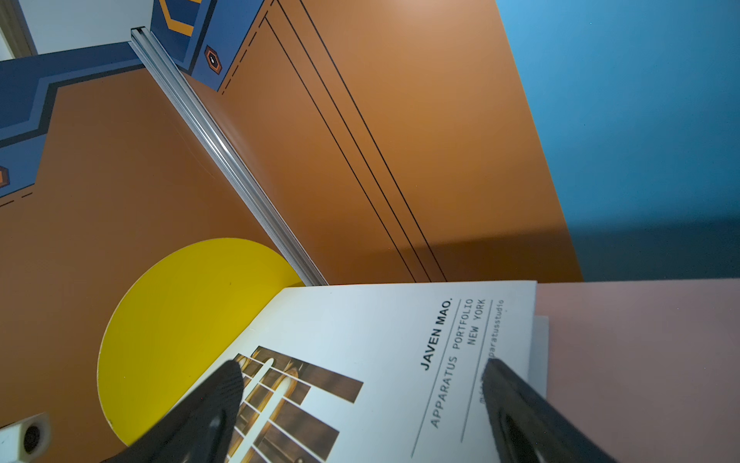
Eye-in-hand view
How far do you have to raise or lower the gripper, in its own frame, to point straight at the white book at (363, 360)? 4.9 centimeters down
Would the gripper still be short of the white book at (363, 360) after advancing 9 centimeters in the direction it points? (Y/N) N
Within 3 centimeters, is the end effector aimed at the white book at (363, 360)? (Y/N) N
